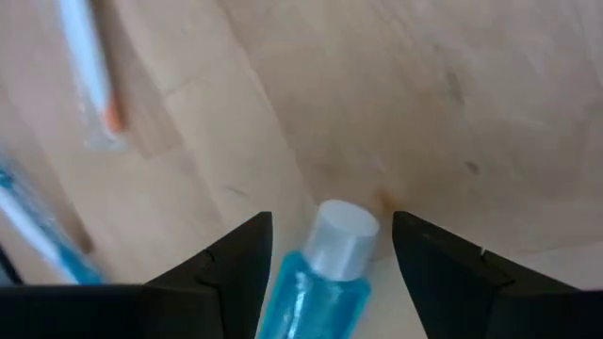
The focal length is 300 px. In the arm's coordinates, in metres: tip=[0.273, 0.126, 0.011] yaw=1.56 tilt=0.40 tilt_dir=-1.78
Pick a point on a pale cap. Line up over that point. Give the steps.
Pale cap: pixel (325, 274)
Where the gripper would land: (333, 220)
Gap right in the picture ≈ -0.002 m
Gap up in the picture ≈ -0.021 m
Picture right, in the arm's axes = (cos(yaw), sin(yaw)) = (cos(1.56), sin(1.56)) = (0.011, 1.000)
Picture up, in the arm's axes = (-sin(yaw), cos(yaw)) = (-1.000, 0.011)
Move = gap right · picture right + gap up · picture up = -0.002 · (0.011, 1.000) + (-0.021) · (-1.000, 0.011) = (0.021, -0.002) m
New position = tip + move = (0.273, 0.126) + (0.021, -0.002) = (0.294, 0.124) m
Distance to move = √(0.021² + (-0.002)²) = 0.021 m
Lined up already (within 0.02 m)? 0.021 ≥ 0.02, so no
